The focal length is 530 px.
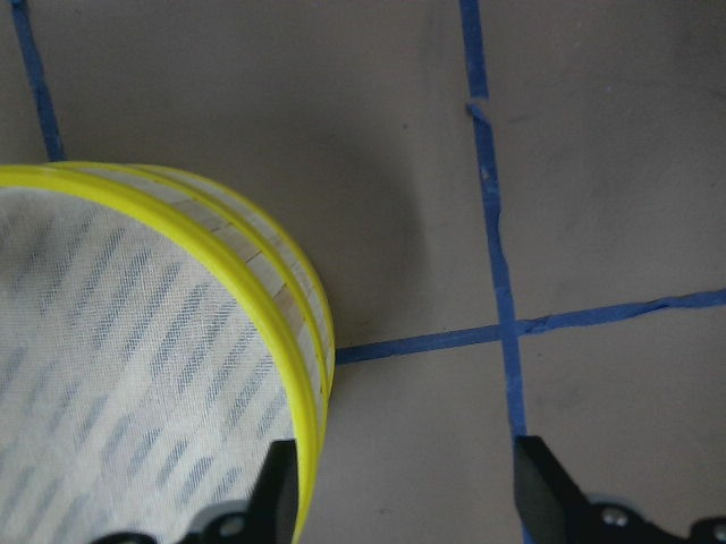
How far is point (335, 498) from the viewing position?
1.114 feet

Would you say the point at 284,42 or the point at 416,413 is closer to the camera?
the point at 284,42

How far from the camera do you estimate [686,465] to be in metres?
0.329

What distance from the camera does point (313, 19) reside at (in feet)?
0.933

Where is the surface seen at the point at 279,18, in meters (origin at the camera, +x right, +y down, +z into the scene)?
(-0.046, -0.137, 0.285)

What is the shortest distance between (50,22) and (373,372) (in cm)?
27.0

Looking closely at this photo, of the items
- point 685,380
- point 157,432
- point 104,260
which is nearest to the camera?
point 104,260

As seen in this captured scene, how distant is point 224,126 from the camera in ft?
0.974

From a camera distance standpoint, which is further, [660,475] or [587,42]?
[660,475]

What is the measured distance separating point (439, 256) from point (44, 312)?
200 mm

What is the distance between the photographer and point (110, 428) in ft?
0.788

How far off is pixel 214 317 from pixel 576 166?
21.1cm

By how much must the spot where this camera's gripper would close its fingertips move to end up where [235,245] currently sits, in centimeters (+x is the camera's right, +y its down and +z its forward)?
(-6.2, -6.8, 4.4)

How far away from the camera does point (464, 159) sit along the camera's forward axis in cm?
29.6

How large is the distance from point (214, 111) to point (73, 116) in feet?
0.268

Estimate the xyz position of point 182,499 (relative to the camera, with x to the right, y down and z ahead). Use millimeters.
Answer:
(-85, 106, 245)

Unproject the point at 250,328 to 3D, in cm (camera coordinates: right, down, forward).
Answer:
(-4.9, 2.4, 22.4)

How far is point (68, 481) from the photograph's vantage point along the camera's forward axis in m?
0.246

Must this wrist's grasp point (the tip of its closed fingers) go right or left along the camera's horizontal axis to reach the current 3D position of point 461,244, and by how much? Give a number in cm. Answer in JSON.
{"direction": "right", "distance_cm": 4.4}

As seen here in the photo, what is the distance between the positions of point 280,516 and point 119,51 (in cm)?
27.3

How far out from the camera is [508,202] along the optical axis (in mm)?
300

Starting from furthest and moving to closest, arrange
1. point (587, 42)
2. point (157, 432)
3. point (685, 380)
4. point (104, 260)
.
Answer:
point (685, 380), point (587, 42), point (157, 432), point (104, 260)

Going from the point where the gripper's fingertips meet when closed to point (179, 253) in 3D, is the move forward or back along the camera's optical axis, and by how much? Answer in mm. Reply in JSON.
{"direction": "forward", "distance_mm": 57}

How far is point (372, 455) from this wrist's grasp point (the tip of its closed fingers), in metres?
0.182

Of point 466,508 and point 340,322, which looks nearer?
point 340,322

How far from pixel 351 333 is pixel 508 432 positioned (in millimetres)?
116

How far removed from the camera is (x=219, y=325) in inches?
8.87
